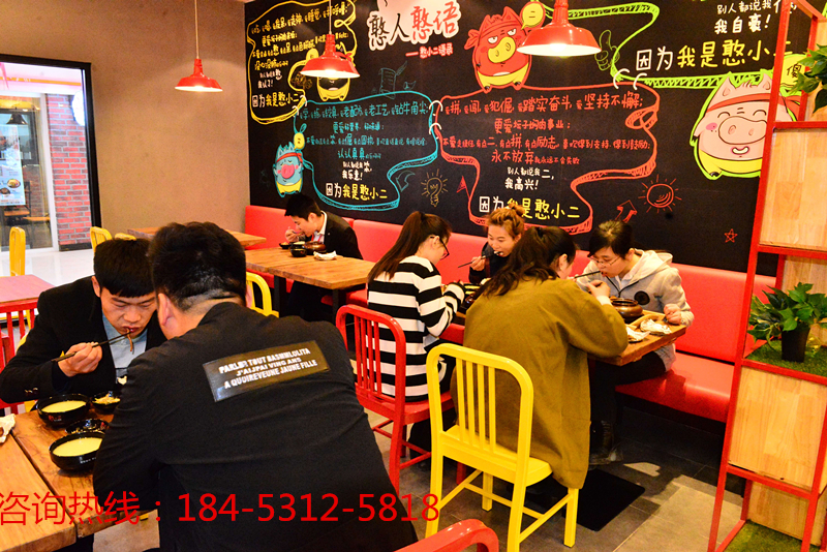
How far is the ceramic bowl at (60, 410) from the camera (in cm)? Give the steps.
Opposite edges: (39, 415), (90, 405)
Real size ≈ 13.2 cm
Apparent size = sqrt((90 - 39)^2 + (415 - 405)^2) = 52 px
Focal length ≈ 620 px
Distance = focal length * real size / apparent size = 620 * 13.2 / 52 = 157.4 cm
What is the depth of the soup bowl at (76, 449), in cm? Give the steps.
Opposite edges: (49, 449), (99, 449)
Real size ≈ 11.0 cm
Apparent size = 99 - 49 = 50 px
Distance = focal length * real size / apparent size = 620 * 11.0 / 50 = 136.4 cm
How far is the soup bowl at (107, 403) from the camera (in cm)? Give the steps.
Opposite edges: (91, 400), (120, 399)
Real size ≈ 7.6 cm
Apparent size = sqrt((120 - 91)^2 + (400 - 399)^2) = 29 px
Distance = focal length * real size / apparent size = 620 * 7.6 / 29 = 162.5 cm
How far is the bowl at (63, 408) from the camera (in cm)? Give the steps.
Opposite edges: (38, 414), (90, 403)
Real size ≈ 13.4 cm
Apparent size = sqrt((90 - 38)^2 + (414 - 403)^2) = 53 px
Distance = focal length * real size / apparent size = 620 * 13.4 / 53 = 156.8 cm
